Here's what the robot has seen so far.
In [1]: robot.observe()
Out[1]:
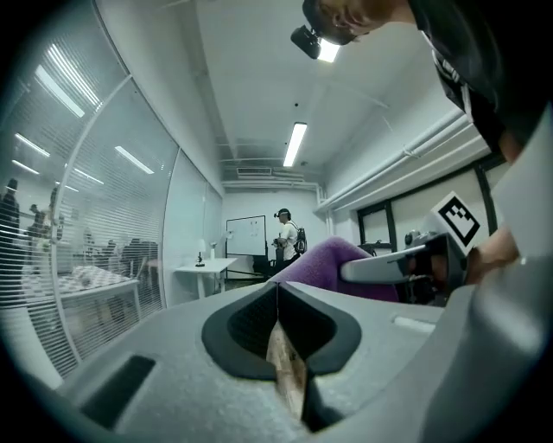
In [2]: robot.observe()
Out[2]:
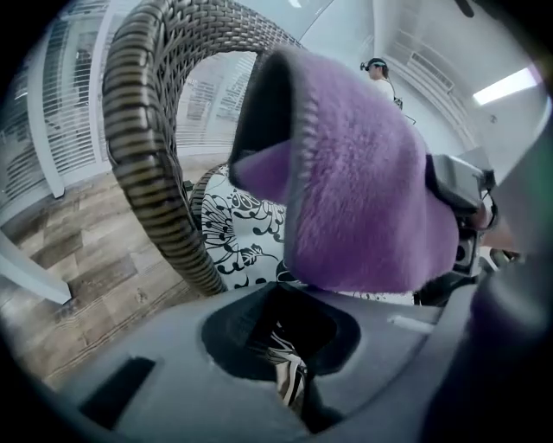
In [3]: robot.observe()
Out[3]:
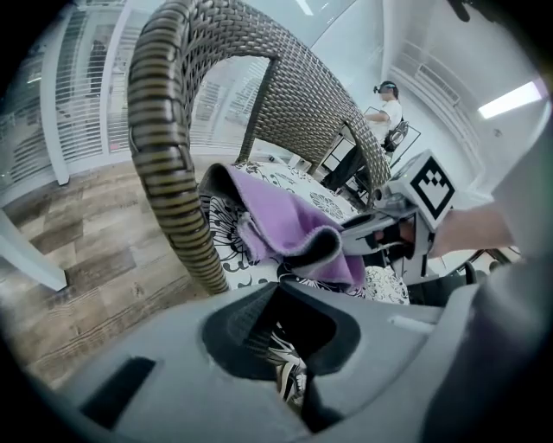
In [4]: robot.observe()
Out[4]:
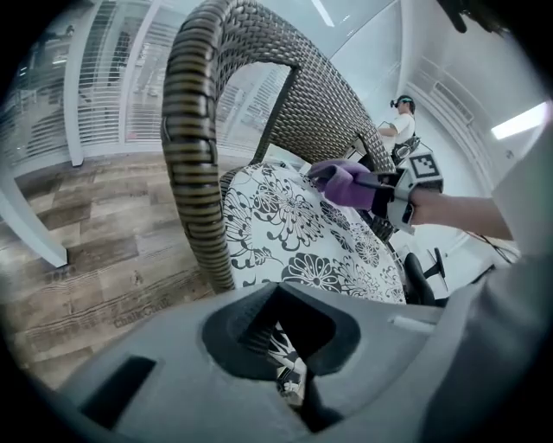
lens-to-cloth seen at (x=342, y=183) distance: 0.3 m
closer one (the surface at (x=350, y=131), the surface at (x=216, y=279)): the surface at (x=216, y=279)
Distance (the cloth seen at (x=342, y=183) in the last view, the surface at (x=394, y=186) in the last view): 0.1 m
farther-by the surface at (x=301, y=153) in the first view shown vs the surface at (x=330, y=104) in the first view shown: 1.4 m
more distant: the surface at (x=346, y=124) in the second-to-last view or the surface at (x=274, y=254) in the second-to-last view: the surface at (x=346, y=124) in the second-to-last view
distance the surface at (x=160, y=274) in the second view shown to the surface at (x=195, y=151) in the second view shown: 0.9 m
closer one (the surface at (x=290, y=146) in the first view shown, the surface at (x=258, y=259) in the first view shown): the surface at (x=290, y=146) in the first view shown
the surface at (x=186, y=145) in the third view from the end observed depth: 0.8 m
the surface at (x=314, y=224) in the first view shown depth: 4.1 m
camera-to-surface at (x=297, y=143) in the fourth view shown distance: 0.3 m
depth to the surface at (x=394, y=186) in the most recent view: 0.2 m
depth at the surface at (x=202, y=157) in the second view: 0.9 m
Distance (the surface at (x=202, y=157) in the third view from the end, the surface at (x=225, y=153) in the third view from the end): 0.2 m
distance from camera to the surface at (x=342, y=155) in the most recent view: 0.3 m
